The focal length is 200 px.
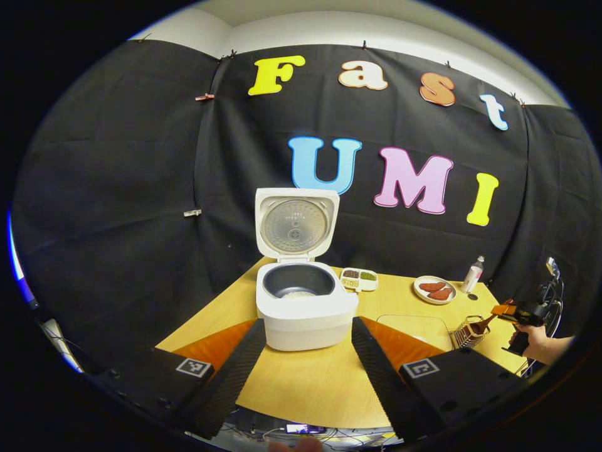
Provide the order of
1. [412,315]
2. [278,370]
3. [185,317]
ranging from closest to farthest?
[278,370]
[412,315]
[185,317]

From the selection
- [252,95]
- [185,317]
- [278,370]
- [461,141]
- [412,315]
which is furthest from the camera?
[185,317]

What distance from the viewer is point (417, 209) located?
797 millimetres

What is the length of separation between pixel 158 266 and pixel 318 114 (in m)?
1.11

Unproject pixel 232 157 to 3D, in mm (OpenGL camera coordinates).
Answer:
(-349, 395, -920)

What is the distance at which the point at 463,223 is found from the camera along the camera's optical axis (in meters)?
0.75

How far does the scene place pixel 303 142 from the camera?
2.757 feet

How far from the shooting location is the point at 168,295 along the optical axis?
0.83 m

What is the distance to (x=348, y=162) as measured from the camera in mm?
827

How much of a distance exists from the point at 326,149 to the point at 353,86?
15.79 inches

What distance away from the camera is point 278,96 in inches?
30.80

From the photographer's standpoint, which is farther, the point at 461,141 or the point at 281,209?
the point at 461,141

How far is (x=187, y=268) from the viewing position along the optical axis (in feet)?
3.18

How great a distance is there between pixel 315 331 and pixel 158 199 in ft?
2.89

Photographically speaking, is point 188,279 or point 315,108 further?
point 188,279

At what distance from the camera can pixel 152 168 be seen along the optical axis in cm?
68.0

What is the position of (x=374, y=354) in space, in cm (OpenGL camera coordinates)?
(4.1, -8.1, -8.5)

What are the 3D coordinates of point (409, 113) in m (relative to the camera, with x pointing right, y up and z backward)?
(0.476, 0.576, -0.667)

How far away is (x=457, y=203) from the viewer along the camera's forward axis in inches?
28.97

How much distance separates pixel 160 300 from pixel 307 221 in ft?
2.88

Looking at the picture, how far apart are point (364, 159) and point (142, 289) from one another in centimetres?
122.4

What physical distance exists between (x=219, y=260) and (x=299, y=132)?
0.90 m
